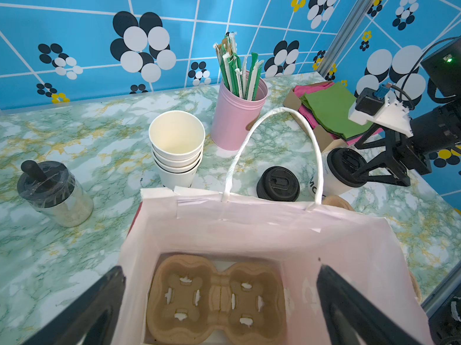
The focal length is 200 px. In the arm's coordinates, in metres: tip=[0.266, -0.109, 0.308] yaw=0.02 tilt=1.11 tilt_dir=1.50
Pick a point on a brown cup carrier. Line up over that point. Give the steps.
Brown cup carrier: pixel (202, 300)
Going straight down, the gripper lands at: (184, 305)
Gap right in the image ≈ 0.028 m
Gap up in the image ≈ 0.005 m
Image right, in the arm's axes = (cos(yaw), sin(yaw)) = (cos(0.02), sin(0.02)) = (1.000, 0.020)
Image up, in the arm's axes = (-sin(yaw), cos(yaw)) = (-0.020, 1.000)
Move = gap right * image right + gap up * image up = 0.028 * (1.000, 0.020) + 0.005 * (-0.020, 1.000) = (0.028, 0.006) m
Goal = tip + move = (0.266, -0.109) + (0.028, 0.006) = (0.294, -0.103) m
Length of the move = sqrt(0.028^2 + 0.006^2) = 0.029 m
Lined up already (within 0.02 m)? 0.029 >= 0.02, so no
